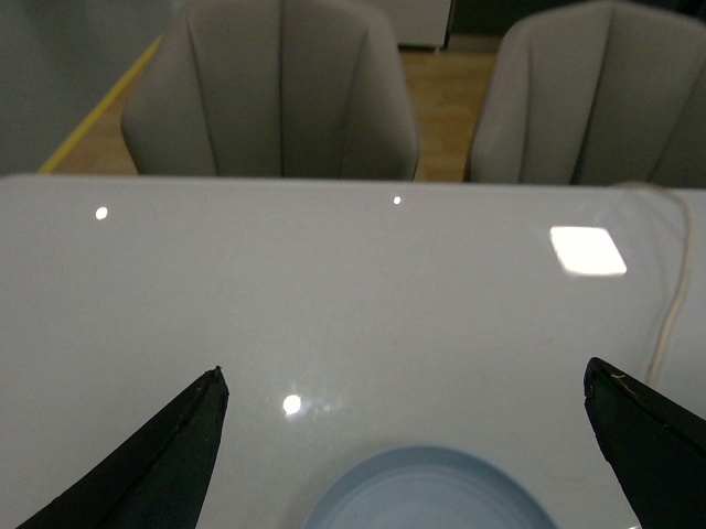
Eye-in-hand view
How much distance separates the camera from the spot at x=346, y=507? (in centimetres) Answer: The camera is 33.3 centimetres from the spot at x=346, y=507.
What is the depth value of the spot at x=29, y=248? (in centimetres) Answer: That's 52.1 centimetres.
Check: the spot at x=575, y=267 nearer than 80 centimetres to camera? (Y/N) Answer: Y
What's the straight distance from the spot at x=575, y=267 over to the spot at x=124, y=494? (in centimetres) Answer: Best guess: 54.0 centimetres.
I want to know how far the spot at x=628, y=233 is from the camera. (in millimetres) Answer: Roughly 560 millimetres from the viewpoint.
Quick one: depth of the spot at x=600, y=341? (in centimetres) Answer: Roughly 44.4 centimetres.
